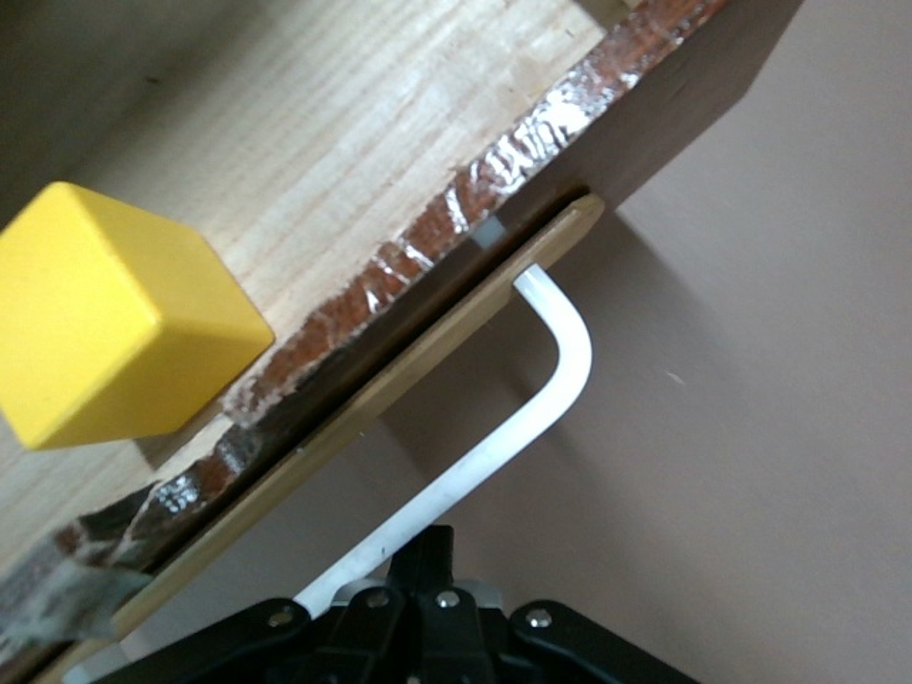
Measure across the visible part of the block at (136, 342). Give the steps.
Real size: about 6.4 cm
Edge pixels: (136, 208), (136, 436)
Size in the image = 436 - 208 = 228 px
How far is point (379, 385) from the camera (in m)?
0.12
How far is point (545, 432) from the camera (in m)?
0.28
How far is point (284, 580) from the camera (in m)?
0.31
